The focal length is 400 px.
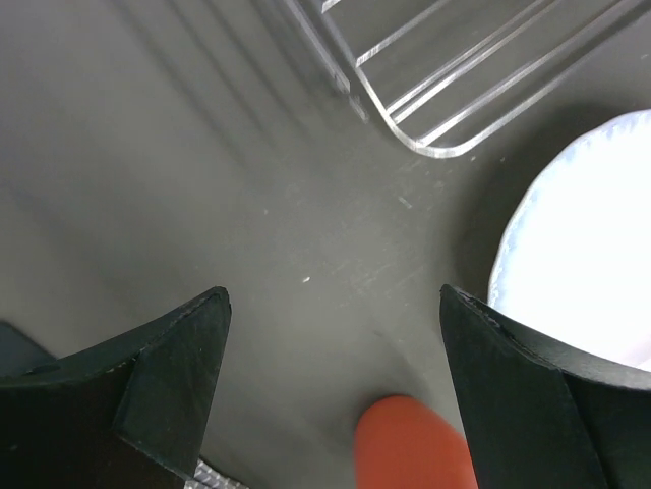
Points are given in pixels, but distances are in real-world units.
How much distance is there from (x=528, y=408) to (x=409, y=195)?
18.1 cm

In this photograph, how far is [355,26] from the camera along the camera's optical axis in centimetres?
21.8

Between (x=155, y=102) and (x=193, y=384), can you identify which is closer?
(x=193, y=384)

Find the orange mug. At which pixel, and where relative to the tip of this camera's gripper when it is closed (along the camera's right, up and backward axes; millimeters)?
(412, 448), offset (45, -96, -75)

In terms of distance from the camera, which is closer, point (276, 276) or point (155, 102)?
point (155, 102)

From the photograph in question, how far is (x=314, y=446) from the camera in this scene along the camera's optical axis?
0.917ft

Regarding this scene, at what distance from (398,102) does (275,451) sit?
0.244 meters

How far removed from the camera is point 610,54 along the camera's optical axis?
25.3 cm

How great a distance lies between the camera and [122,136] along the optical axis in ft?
0.684

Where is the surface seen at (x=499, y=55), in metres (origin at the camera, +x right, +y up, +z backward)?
(0.102, 0.115, -0.238)

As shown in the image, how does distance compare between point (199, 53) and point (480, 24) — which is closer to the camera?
point (199, 53)

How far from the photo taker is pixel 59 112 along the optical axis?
0.657 ft

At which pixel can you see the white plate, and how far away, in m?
[585,255], 0.277 m

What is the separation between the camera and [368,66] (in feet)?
0.738

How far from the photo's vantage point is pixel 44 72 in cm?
19.5

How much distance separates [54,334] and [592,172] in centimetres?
33.0

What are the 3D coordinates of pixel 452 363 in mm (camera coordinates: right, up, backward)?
(40, -39, -132)

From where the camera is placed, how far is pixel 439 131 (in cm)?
24.2

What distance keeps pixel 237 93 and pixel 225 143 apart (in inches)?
1.08
